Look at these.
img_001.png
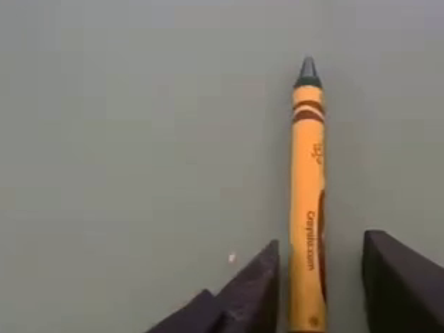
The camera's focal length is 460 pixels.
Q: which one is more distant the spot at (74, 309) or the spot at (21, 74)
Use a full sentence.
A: Of the pair the spot at (74, 309) and the spot at (21, 74), the one farther out is the spot at (21, 74).
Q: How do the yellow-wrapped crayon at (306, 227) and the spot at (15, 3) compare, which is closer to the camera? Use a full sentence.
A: Between the yellow-wrapped crayon at (306, 227) and the spot at (15, 3), the lens is nearest to the yellow-wrapped crayon at (306, 227).
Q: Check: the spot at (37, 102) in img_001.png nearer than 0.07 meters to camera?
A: No.
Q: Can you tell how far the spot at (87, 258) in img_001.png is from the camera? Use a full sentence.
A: The depth of the spot at (87, 258) in img_001.png is 0.106 meters.
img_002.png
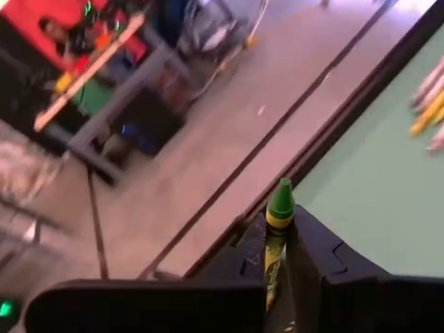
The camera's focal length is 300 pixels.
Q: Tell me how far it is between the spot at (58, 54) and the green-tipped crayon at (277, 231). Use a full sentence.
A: The distance from the spot at (58, 54) to the green-tipped crayon at (277, 231) is 2.711 meters.
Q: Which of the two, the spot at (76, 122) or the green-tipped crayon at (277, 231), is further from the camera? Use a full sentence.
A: From the camera's viewpoint, the farther of the spot at (76, 122) and the green-tipped crayon at (277, 231) is the spot at (76, 122).
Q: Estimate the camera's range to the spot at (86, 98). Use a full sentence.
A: The spot at (86, 98) is at a depth of 2.216 meters.
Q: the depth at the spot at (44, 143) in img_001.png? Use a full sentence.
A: The camera is separated from the spot at (44, 143) in img_001.png by 0.123 meters.
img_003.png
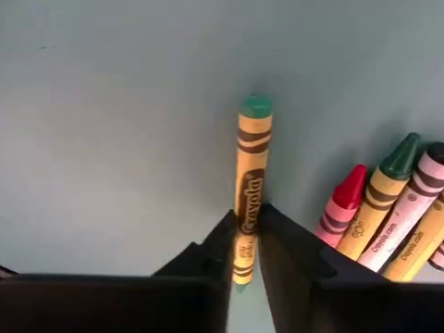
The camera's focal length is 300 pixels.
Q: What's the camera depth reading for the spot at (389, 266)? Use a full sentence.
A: The spot at (389, 266) sits 0.106 meters from the camera.
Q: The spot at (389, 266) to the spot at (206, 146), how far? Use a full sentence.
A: The spot at (389, 266) and the spot at (206, 146) sit about 0.077 meters from each other.
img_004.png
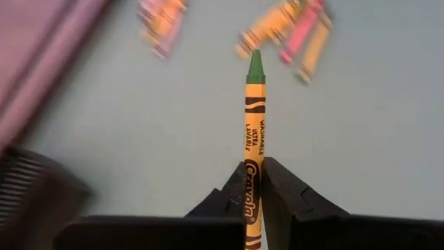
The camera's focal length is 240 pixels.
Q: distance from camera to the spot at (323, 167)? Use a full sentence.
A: The spot at (323, 167) has a depth from the camera of 0.238 meters.
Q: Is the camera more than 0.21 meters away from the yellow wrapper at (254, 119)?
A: No.
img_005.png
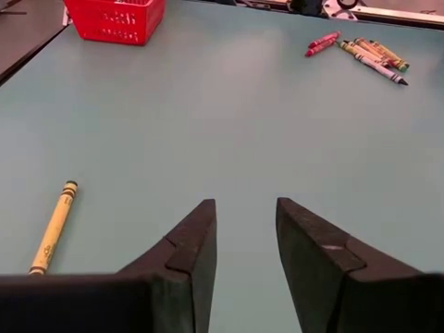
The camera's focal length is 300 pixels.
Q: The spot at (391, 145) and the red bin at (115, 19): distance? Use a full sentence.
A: The red bin at (115, 19) lies at a distance from the spot at (391, 145) of about 0.354 meters.
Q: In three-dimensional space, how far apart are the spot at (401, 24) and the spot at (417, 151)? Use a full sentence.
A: A straight line from the spot at (401, 24) to the spot at (417, 151) would be 0.411 meters long.
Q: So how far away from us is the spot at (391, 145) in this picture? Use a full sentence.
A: The spot at (391, 145) is at a depth of 0.302 meters.
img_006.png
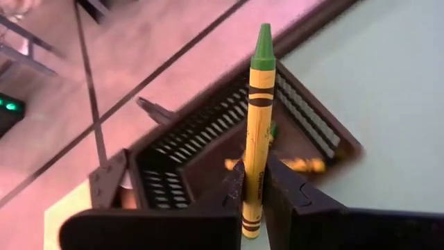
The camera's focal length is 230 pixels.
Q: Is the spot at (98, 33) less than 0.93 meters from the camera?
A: No.
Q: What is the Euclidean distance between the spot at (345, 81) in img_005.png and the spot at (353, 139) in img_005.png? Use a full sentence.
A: The direct distance between the spot at (345, 81) in img_005.png and the spot at (353, 139) in img_005.png works out to 0.125 meters.
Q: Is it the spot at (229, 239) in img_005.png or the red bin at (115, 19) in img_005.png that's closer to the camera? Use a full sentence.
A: When the spot at (229, 239) in img_005.png and the red bin at (115, 19) in img_005.png are compared by distance to the camera, the closer is the spot at (229, 239) in img_005.png.
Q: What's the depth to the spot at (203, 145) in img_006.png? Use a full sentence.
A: The camera is separated from the spot at (203, 145) in img_006.png by 0.231 meters.
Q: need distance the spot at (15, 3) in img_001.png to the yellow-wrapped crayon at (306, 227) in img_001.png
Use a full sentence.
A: The segment joining the spot at (15, 3) in img_001.png and the yellow-wrapped crayon at (306, 227) in img_001.png has a length of 0.118 meters.
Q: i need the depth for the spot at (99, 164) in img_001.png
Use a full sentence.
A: Measured from the camera, the spot at (99, 164) in img_001.png is 0.118 meters away.
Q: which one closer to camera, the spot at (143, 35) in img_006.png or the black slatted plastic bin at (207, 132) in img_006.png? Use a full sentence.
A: Between the spot at (143, 35) in img_006.png and the black slatted plastic bin at (207, 132) in img_006.png, the one that comes first in depth is the black slatted plastic bin at (207, 132) in img_006.png.
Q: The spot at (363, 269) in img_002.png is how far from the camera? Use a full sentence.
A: Seen from the camera, the spot at (363, 269) in img_002.png lies at a depth of 0.059 meters.
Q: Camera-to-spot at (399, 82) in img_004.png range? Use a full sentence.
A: The distance between the camera and the spot at (399, 82) in img_004.png comes out to 0.244 meters.
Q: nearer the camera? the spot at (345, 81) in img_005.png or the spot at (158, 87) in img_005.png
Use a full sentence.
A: The nearer to the camera, of the spot at (345, 81) in img_005.png and the spot at (158, 87) in img_005.png, is the spot at (158, 87) in img_005.png.
